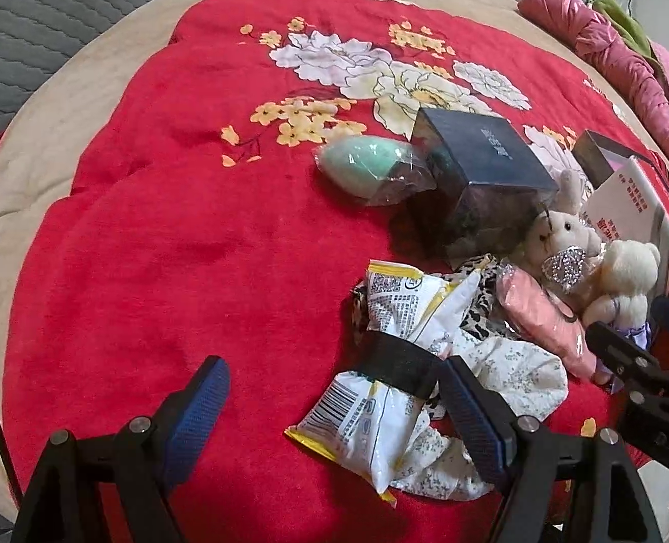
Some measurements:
please estimate depth for the spot at x=101, y=295
14.1cm
Give me the depth of the spot at x=217, y=403.
9.8cm
From where this photo was taken, how far away is the spot at x=448, y=490?
11.2cm
Which one is closer to the lens, the spot at x=477, y=169 or the spot at x=421, y=360, in this image?
The spot at x=421, y=360
